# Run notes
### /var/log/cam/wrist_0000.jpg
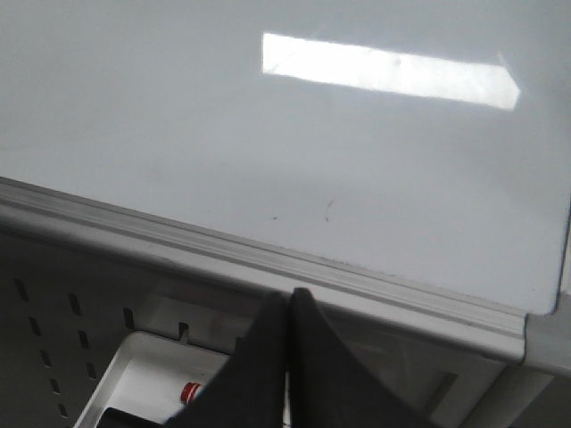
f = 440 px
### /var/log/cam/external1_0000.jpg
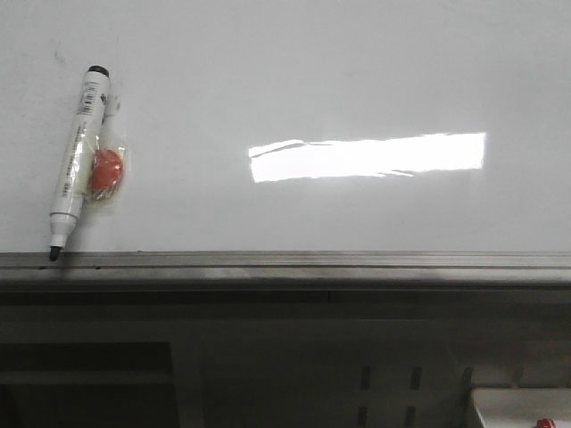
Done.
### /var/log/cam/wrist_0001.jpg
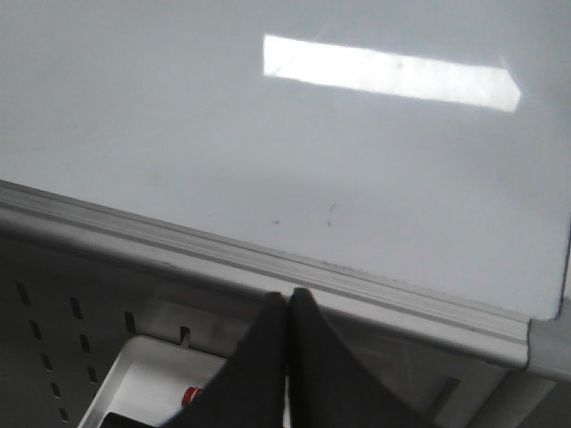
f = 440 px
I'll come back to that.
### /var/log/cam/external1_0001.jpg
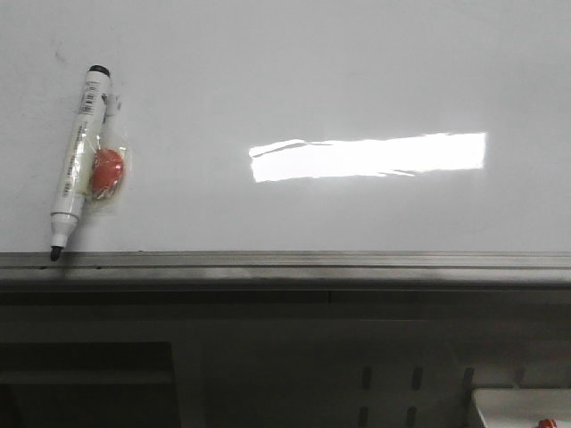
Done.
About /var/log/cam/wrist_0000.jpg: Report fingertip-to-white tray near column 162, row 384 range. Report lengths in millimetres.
226 mm

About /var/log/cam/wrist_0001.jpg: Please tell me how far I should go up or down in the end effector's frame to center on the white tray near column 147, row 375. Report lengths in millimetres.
down 146 mm

